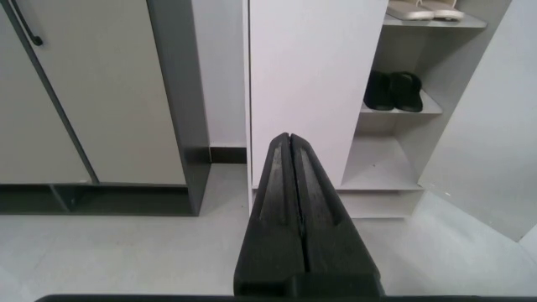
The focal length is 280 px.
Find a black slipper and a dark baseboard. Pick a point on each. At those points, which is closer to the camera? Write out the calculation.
Black slipper: at (405, 83), depth ≈ 71.1 cm
Dark baseboard: at (224, 154), depth ≈ 99.1 cm
Comparison: 71.1 < 99.1
Closer to the camera: black slipper
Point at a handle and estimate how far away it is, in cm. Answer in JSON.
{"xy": [36, 39], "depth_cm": 50.5}
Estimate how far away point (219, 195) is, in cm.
88.8
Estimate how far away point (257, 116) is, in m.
0.605
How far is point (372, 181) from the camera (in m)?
0.765
